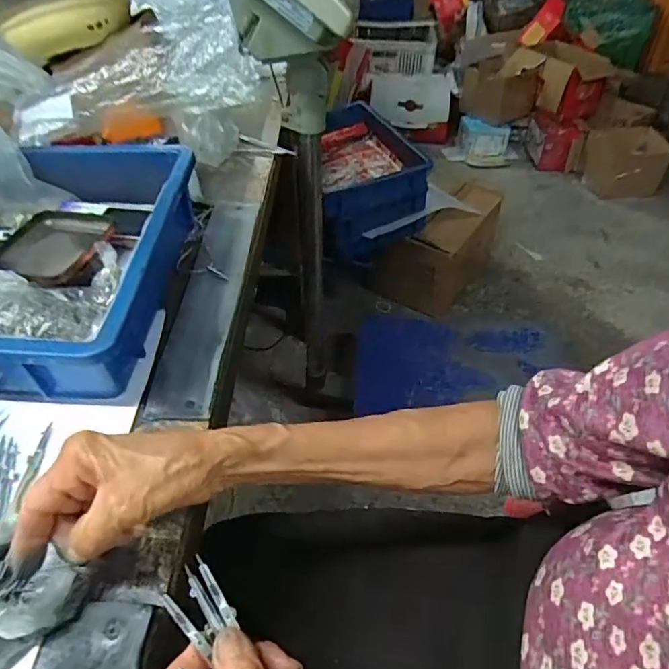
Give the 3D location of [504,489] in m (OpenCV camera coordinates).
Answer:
(0.118, 0.107, 0.347)

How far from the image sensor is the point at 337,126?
1.69 m

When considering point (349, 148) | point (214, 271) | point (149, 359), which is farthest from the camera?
point (349, 148)

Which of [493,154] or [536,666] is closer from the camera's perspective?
[536,666]

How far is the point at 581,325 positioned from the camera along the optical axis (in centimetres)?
149.1

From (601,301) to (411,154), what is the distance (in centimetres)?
77.1

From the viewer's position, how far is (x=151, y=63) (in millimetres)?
750

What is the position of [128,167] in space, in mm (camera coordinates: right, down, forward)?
(-226, -185, 594)

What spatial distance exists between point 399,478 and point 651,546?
14.9 cm

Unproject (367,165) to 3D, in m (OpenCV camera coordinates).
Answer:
(0.101, -0.494, 1.531)

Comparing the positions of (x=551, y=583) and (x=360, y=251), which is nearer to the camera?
(x=551, y=583)

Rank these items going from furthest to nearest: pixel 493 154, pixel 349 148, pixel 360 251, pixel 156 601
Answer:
pixel 493 154, pixel 349 148, pixel 360 251, pixel 156 601

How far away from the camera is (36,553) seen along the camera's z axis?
0.29 meters

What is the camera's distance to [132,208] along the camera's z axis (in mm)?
612

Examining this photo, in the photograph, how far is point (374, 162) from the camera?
5.040 ft

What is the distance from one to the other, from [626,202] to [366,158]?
1246mm

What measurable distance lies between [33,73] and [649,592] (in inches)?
40.36

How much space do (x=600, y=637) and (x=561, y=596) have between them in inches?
1.22

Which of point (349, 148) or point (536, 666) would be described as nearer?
point (536, 666)

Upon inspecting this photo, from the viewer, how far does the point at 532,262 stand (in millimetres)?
1810

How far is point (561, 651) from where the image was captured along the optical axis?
0.26 m

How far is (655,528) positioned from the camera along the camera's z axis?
274mm

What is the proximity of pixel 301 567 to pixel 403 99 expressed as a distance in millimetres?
2687
